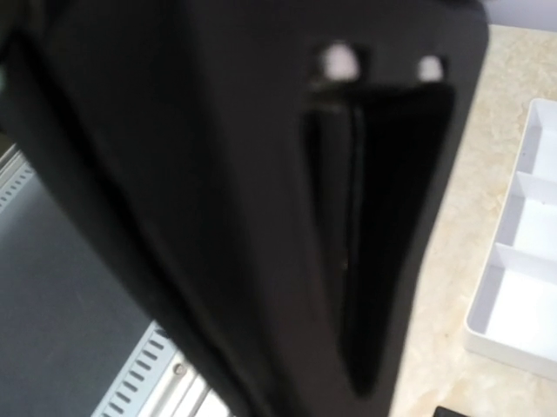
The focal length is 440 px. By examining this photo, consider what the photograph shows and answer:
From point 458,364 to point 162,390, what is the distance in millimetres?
238

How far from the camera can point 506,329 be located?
31.1 centimetres

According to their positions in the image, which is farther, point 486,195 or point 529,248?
point 486,195

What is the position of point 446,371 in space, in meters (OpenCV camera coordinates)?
(0.127, 0.121, 0.306)

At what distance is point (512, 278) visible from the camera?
0.335 meters

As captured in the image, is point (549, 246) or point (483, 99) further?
point (483, 99)

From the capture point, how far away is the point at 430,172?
63 millimetres

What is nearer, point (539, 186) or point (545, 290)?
point (545, 290)

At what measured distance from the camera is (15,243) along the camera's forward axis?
0.518m

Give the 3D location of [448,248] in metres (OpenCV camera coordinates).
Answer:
(0.151, 0.035, 0.370)

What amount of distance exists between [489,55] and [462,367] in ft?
1.335

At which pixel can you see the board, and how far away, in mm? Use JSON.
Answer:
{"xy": [522, 261], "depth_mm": 323}

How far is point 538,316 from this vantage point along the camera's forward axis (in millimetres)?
309

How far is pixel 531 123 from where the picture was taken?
419 mm

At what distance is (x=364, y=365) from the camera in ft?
0.207

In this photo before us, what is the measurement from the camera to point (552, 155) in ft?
1.304

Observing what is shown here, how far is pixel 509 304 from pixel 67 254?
0.453 meters

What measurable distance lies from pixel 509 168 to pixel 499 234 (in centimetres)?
8.6
